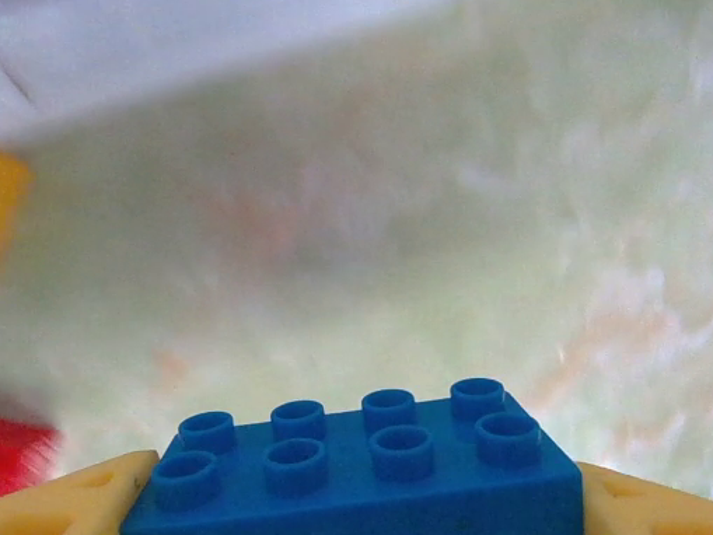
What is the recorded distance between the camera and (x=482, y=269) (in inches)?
6.62

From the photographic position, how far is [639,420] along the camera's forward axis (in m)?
0.172

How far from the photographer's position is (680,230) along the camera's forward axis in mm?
171

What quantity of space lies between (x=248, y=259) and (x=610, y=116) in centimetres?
11.8

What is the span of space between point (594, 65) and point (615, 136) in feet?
0.074

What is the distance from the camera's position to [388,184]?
0.166 metres

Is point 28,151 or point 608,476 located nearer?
point 608,476

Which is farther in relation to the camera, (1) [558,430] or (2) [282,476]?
(1) [558,430]

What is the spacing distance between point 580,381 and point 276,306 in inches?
3.82

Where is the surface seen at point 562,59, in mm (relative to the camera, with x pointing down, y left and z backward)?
(-63, -62, -168)

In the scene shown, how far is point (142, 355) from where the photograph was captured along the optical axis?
0.163 metres

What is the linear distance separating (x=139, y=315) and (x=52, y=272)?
0.028 m

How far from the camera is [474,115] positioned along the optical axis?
0.167m

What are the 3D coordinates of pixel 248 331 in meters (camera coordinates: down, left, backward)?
(0.019, 0.032, -0.164)

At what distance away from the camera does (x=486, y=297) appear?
0.552 feet

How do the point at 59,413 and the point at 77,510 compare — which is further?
the point at 59,413

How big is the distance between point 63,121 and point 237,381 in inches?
3.61

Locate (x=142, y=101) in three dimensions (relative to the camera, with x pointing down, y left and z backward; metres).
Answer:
(-0.048, 0.063, -0.161)

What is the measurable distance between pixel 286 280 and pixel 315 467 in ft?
0.304

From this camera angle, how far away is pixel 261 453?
0.293 ft

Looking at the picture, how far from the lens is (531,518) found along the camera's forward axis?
0.243 feet
